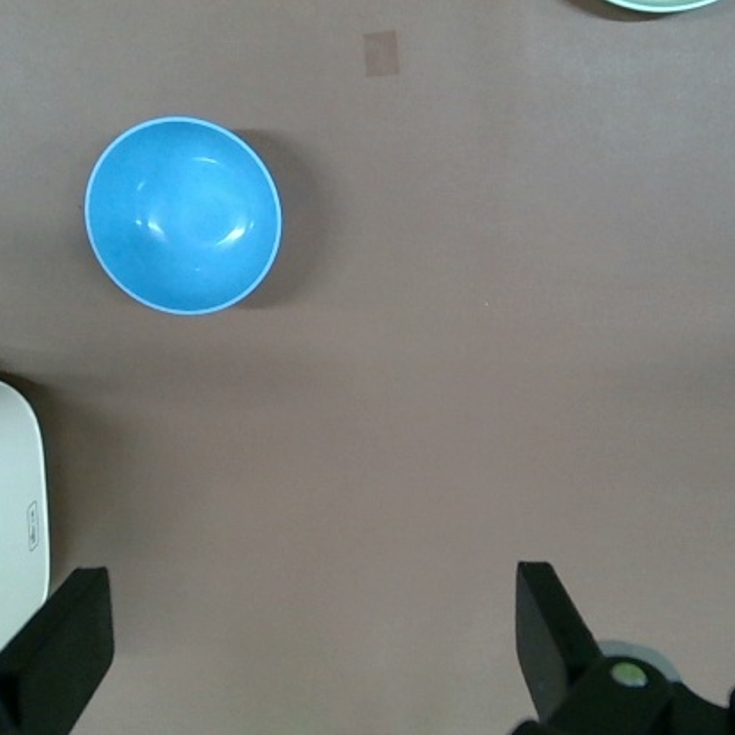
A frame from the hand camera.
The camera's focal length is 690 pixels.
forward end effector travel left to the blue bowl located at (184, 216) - 14.3in.
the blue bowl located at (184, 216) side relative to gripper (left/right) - Left.
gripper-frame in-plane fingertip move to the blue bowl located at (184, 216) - Left 4.9in, up 4.2in.
